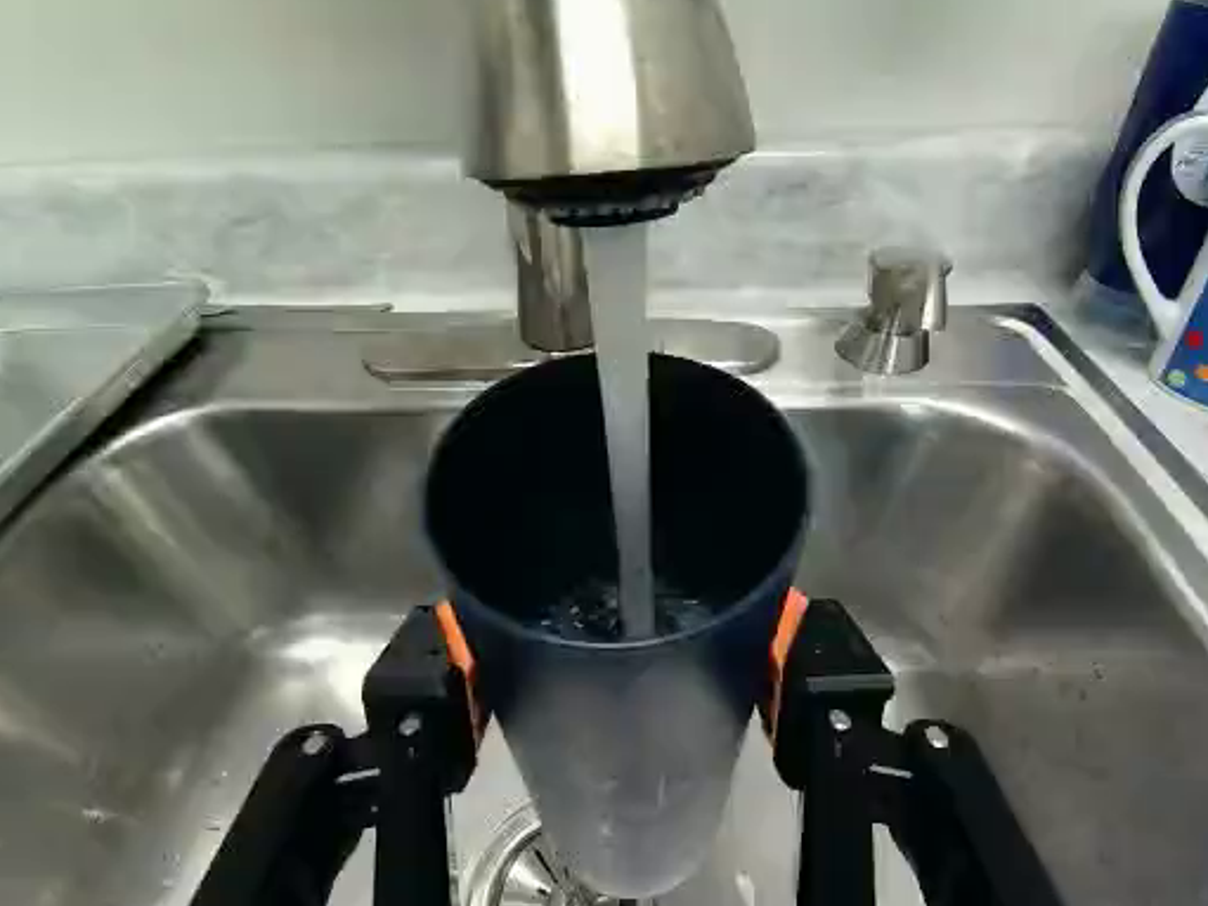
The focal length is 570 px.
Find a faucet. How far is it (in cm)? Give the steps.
Position in the image: (885, 341)
Endpoints: (868, 299), (941, 327)
Apparent size = √((941 − 868)² + (327 − 299)²) = 78 px
Actual size ≈ 4.1 cm
Depth = focal length × actual size ÷ apparent size = 570 × 4.1 ÷ 78 = 30.0 cm
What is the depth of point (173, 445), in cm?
33.6
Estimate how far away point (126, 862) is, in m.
0.320
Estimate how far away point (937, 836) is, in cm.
10.8
